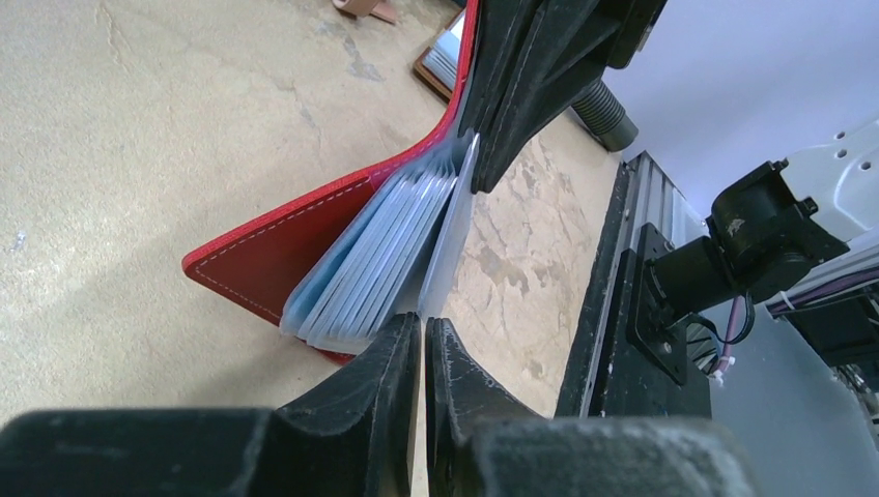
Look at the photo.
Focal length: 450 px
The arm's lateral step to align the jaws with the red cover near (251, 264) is 1.9 in to the left.
